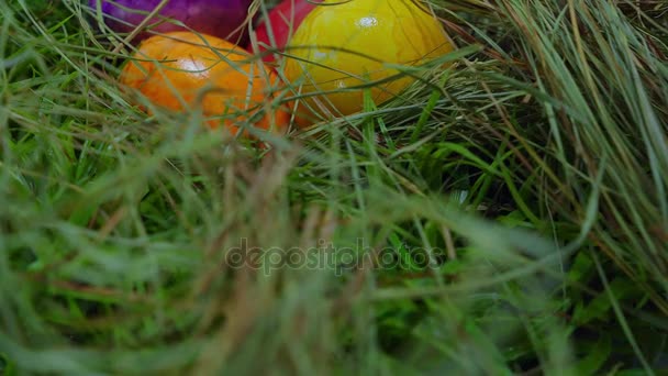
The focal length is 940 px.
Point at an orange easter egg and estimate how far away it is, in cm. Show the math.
Pixel: (206, 80)
Opposite edges: (133, 56), (287, 113)
Apparent size = sqrt((287 - 133)^2 + (113 - 56)^2) = 164 px
True size ≈ 5.5 cm
Depth = focal length * true size / apparent size = 940 * 5.5 / 164 = 31.5 cm
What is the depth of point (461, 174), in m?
0.299
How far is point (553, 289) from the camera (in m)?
0.255
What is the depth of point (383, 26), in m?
0.319
